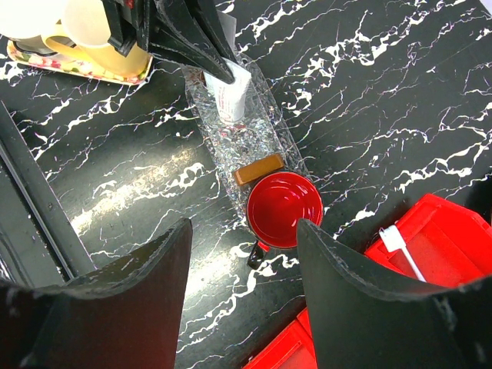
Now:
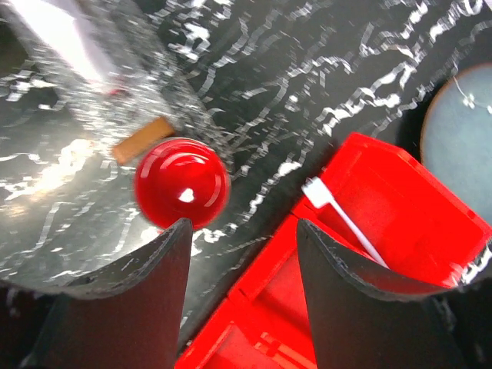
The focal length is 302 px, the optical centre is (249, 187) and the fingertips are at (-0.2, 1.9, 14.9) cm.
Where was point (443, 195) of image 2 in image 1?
out of view
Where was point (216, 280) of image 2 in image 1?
[285, 303]
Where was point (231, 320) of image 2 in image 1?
[298, 340]
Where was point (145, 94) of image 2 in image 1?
[258, 136]
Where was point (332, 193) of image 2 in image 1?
[405, 241]
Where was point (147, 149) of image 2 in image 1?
[262, 176]
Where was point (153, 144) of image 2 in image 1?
[267, 172]
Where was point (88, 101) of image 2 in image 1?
[218, 134]
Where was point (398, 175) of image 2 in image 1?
[468, 235]
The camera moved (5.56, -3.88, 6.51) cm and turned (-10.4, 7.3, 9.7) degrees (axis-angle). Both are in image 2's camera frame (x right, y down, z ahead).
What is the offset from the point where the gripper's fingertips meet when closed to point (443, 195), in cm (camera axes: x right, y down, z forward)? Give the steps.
In image 1: out of view, so can't triangulate
Depth by eye ≈ 31.6 cm
Right of the camera ≈ 20.6 cm
Down from the camera ≈ 0.8 cm
From the fingertips = (right, down, depth) - fingertips = (20.6, 0.8, 31.6) - (-0.2, 1.9, 14.9) = (20.8, -1.1, 16.7) cm
Would closing now pinch that exact spot? no
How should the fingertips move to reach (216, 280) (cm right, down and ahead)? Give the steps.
In image 1: (285, 303)
Lens distortion: small
Without the rotation = (285, 303) rotated by (10.4, -7.3, -9.7) degrees = (259, 239)
Parallax in x = 259 - 216 = 43 px
Pixels from centre = 259 - 249 = 10 px
Depth = (focal length · move right - pixels from centre · move ahead) / parallax = (302 · 5.56 - 10 · 6.51) / 43 = (1679.12 - 65.1) / 43 = 1614.02 / 43 = 37.5 cm
Right of the camera = (x - centre x) · depth / focal length = (216 - 249) · 37.5 / 302 = -4.1 cm
Down from the camera = (y - centre y) · depth / focal length = (280 - 187) · 37.5 / 302 = 11.5 cm
From the fingertips = (right, down, depth) - fingertips = (-4.1, 11.5, 37.5) - (-0.2, 1.9, 14.9) = (-3.9, 9.6, 22.6) cm
Would closing now pinch that exact spot? no
